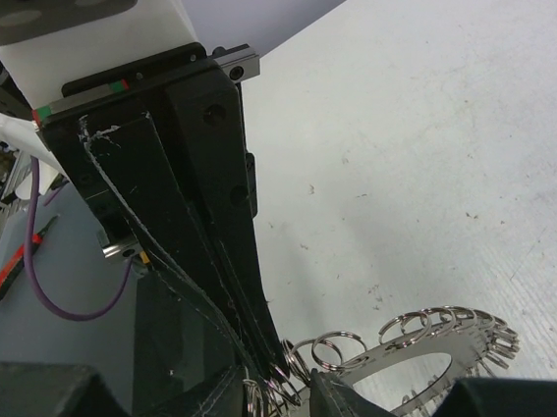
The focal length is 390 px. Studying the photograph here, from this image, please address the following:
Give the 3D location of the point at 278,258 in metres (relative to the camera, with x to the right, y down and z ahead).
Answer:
(0.000, 0.049, 0.383)

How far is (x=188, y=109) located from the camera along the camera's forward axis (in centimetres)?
12.0

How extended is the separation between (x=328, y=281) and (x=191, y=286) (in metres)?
0.21

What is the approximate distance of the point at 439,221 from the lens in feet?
1.03

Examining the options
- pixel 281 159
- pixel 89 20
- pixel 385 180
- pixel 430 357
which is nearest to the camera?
pixel 89 20

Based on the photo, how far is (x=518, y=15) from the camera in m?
0.36

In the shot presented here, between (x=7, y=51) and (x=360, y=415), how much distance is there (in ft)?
0.45

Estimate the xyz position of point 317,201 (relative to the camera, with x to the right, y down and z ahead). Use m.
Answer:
(0.039, -0.007, 0.390)

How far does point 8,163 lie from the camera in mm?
1278

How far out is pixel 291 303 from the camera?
13.90 inches

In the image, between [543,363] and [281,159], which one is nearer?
[543,363]

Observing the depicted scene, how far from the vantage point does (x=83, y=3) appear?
0.322ft

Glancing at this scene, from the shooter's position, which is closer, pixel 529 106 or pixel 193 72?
pixel 193 72

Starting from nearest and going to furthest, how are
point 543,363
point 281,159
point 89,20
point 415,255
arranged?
point 89,20, point 543,363, point 415,255, point 281,159

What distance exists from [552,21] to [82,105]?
402 mm

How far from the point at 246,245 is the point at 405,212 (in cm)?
22.4

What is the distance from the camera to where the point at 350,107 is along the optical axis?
425 millimetres

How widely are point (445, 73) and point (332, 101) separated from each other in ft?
0.40

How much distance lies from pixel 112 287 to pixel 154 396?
0.17 metres

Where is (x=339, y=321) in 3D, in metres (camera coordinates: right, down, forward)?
(0.050, 0.094, 0.321)

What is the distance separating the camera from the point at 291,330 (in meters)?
0.34

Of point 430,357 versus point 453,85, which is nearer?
point 430,357

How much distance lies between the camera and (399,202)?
1.116 feet
